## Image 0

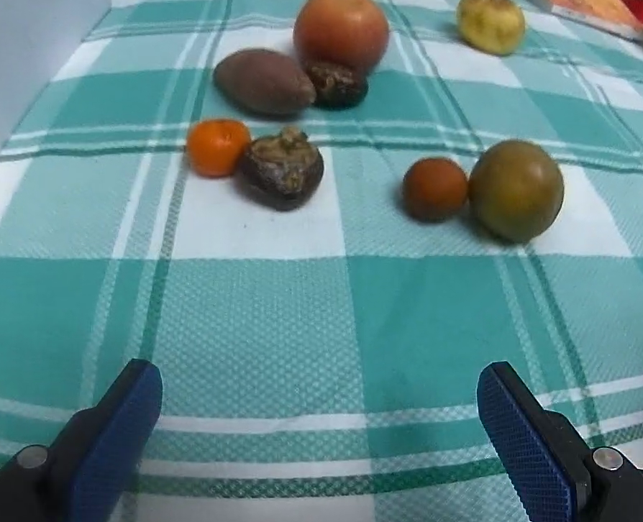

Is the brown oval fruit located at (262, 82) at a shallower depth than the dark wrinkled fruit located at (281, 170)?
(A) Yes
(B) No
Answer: (B) No
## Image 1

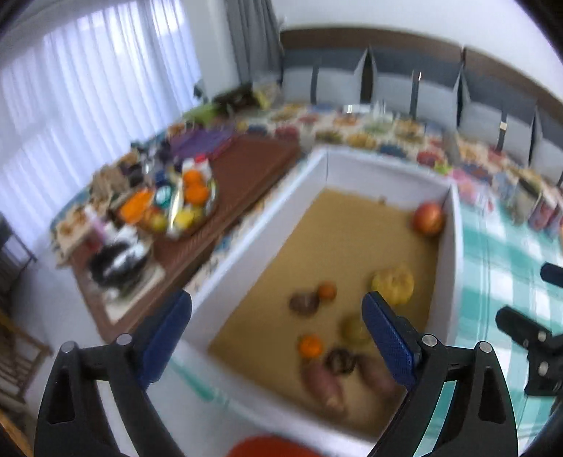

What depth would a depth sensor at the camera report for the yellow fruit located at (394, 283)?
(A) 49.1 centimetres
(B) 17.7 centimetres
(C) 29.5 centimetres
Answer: (C) 29.5 centimetres
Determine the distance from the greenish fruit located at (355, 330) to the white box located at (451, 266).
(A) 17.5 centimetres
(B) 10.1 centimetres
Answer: (A) 17.5 centimetres
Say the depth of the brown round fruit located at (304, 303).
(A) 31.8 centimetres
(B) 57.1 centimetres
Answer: (A) 31.8 centimetres
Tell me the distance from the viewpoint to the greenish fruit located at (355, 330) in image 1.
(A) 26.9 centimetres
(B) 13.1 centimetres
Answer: (A) 26.9 centimetres
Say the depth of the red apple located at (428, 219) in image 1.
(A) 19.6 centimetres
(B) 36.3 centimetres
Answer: (B) 36.3 centimetres
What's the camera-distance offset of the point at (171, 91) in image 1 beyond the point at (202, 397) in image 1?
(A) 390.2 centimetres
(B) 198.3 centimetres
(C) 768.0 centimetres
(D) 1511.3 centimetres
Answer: (B) 198.3 centimetres
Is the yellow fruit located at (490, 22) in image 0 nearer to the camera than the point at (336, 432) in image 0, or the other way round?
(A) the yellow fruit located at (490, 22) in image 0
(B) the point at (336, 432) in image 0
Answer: (B) the point at (336, 432) in image 0
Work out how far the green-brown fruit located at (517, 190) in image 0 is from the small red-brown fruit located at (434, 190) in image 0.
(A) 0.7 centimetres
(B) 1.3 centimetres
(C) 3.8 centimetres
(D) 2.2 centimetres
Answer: (C) 3.8 centimetres
